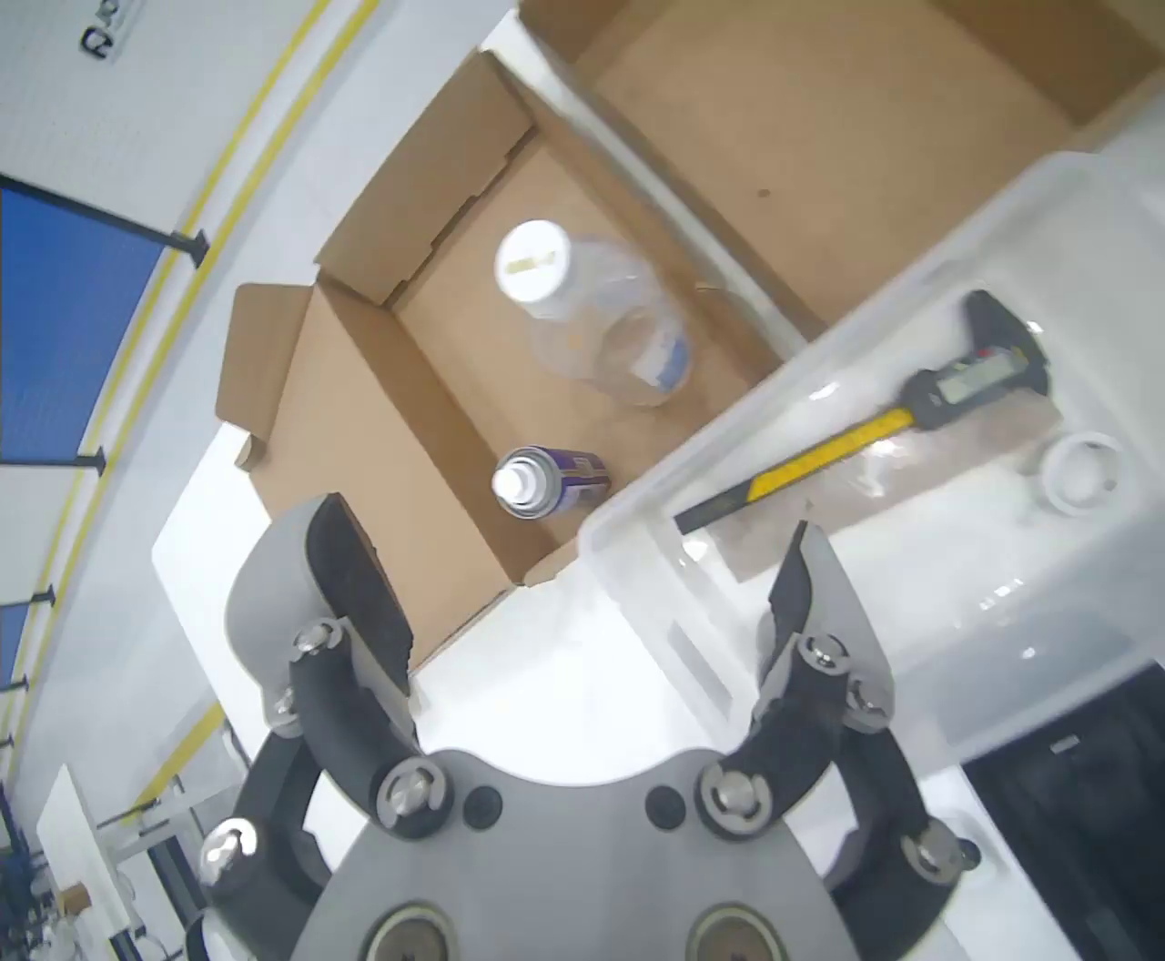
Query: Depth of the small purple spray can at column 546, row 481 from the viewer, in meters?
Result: 0.260 m
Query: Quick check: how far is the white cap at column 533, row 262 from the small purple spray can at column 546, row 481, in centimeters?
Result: 12.9 cm
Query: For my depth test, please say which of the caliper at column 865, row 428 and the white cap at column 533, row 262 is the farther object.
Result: the caliper
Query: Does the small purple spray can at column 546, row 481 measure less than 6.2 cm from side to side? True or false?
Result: true
